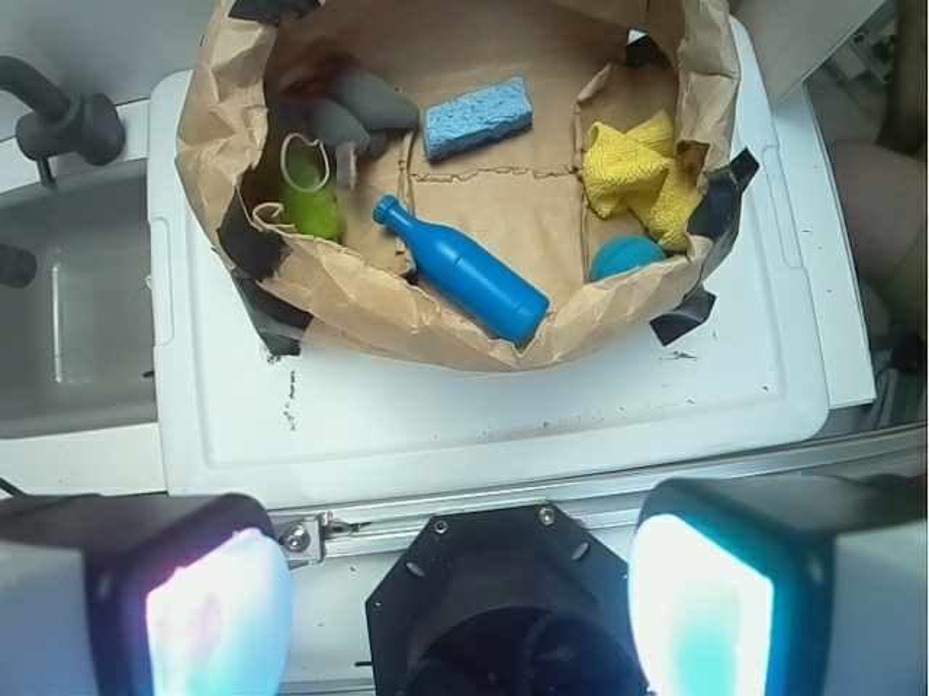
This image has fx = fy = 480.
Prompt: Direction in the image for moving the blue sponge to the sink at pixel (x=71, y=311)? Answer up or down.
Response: Down.

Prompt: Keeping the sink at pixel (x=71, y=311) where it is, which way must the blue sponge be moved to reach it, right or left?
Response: Left.

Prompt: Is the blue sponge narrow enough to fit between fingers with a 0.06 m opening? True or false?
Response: True.

